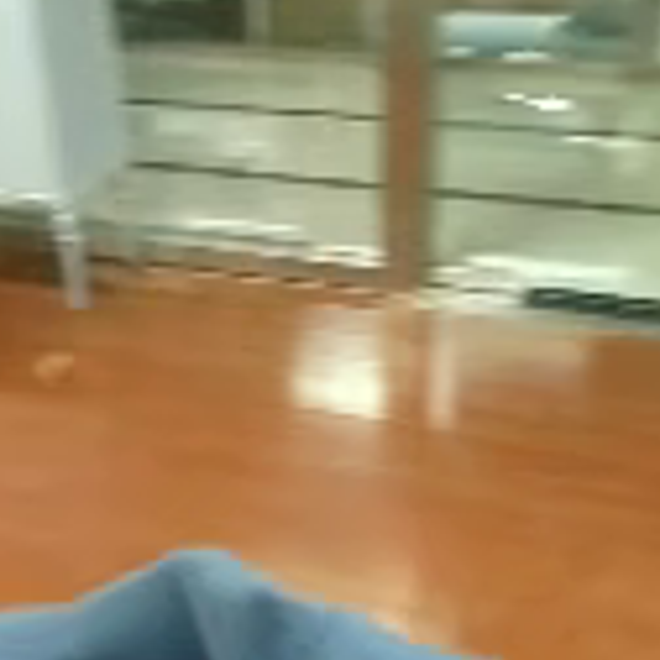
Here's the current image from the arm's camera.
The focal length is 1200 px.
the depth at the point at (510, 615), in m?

1.061 m

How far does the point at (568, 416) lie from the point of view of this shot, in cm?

135.1 cm

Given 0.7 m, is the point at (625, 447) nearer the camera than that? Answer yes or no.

no

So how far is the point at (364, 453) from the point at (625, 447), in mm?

277 mm

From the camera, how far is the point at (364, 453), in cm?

130.2 cm

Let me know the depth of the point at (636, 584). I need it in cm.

109.7 cm

